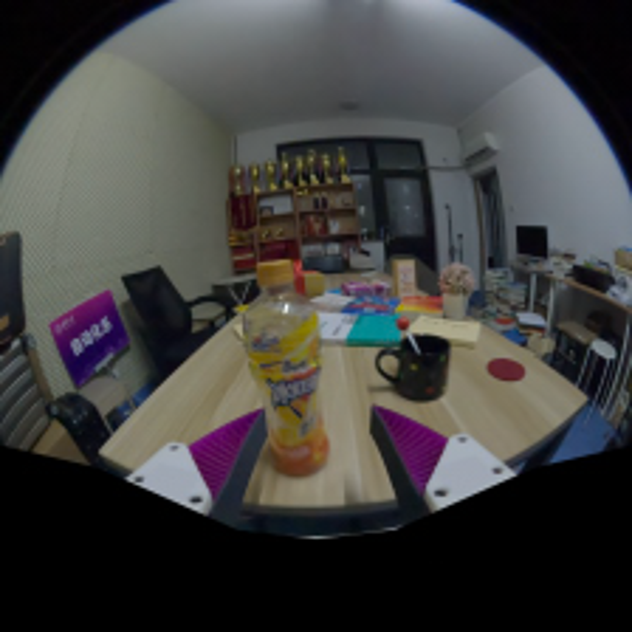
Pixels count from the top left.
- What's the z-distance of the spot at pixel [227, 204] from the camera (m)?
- From the viewpoint of this photo, the spot at pixel [227, 204] is 3.11 m away.
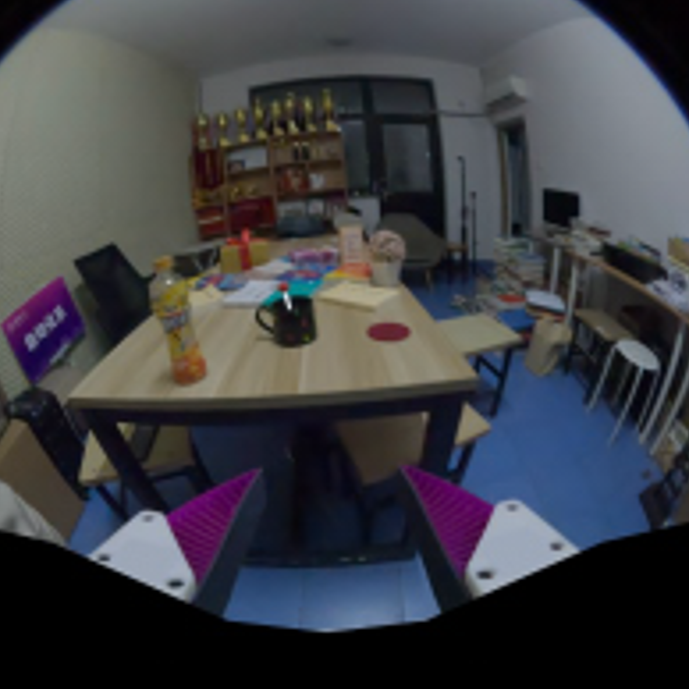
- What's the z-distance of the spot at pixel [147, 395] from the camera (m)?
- From the viewpoint of this photo, the spot at pixel [147, 395] is 0.47 m away.
